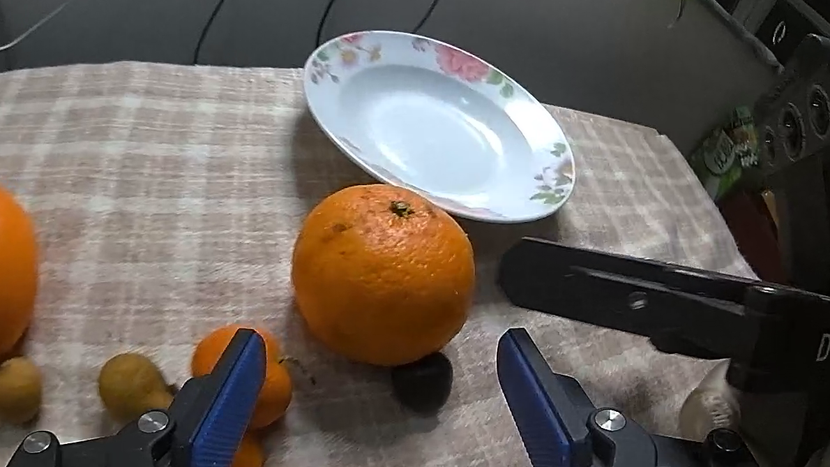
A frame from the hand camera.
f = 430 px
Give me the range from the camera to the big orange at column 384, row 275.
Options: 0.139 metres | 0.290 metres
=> 0.139 metres
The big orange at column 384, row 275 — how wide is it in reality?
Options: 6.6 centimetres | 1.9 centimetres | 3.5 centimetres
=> 6.6 centimetres
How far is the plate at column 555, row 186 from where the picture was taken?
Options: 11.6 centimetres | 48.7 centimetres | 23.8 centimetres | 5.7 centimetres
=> 23.8 centimetres
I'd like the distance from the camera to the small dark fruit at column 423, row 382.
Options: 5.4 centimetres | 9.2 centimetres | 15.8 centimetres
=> 15.8 centimetres
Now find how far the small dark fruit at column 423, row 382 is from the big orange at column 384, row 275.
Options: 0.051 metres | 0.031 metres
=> 0.051 metres
